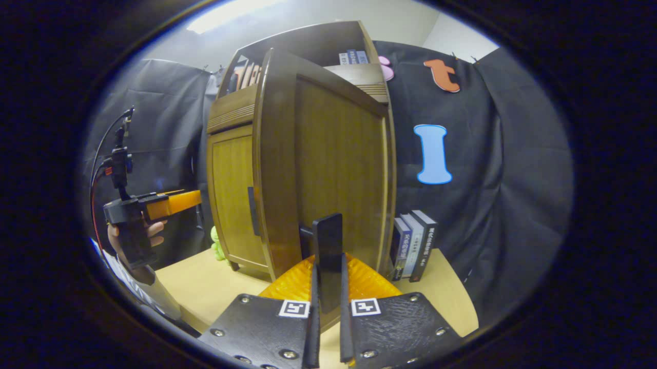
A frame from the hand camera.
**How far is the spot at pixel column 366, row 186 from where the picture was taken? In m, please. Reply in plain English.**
The range from the camera to the spot at pixel column 366, row 186 is 0.276 metres.

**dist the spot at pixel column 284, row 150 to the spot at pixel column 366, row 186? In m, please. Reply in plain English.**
The distance separating the spot at pixel column 284, row 150 and the spot at pixel column 366, row 186 is roughly 0.172 metres.

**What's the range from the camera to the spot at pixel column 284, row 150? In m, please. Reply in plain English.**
The scene depth at the spot at pixel column 284, row 150 is 0.144 metres.

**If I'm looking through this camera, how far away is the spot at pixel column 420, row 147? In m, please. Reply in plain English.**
The estimated depth of the spot at pixel column 420, row 147 from the camera is 0.656 metres.

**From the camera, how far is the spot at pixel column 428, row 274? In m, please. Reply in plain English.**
The spot at pixel column 428, row 274 appears at a camera distance of 0.486 metres.

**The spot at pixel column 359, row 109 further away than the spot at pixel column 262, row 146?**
yep

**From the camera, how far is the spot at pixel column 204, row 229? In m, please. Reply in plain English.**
Seen from the camera, the spot at pixel column 204, row 229 lies at a depth of 0.805 metres.

